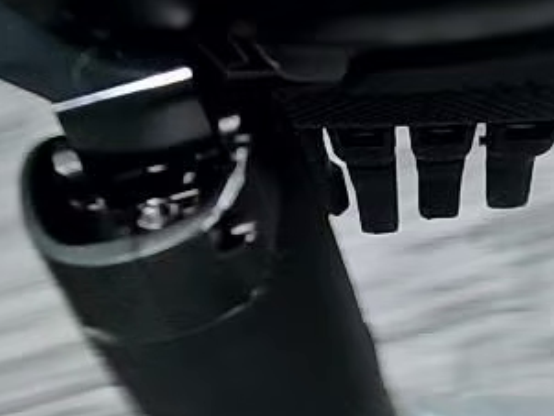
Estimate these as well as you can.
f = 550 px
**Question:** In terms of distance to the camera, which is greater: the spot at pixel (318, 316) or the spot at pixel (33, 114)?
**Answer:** The spot at pixel (33, 114).

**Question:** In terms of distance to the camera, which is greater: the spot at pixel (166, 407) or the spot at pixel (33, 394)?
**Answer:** The spot at pixel (33, 394).

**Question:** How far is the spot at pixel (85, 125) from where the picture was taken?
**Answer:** 6.4 cm.

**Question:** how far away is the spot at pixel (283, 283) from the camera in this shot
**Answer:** 6.9 cm.

